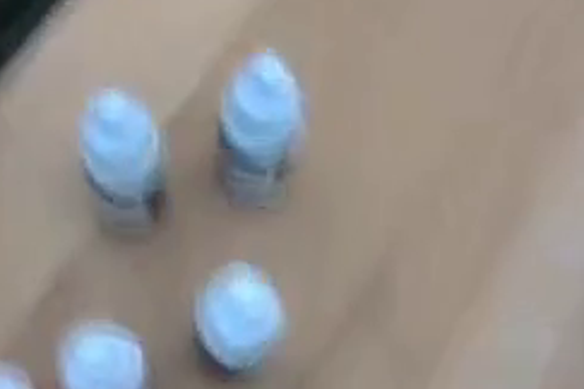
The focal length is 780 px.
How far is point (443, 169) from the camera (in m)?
0.20
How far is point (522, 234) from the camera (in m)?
0.20
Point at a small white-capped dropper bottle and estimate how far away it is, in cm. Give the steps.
Location: (241, 318)
Edge pixels: (203, 291), (274, 344)
Apparent size = √((274 - 203)² + (344 - 291)²) = 89 px
True size ≈ 1.8 cm
Distance = focal length · true size / apparent size = 780 · 1.8 / 89 = 15.8 cm
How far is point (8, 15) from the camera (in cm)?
21.1
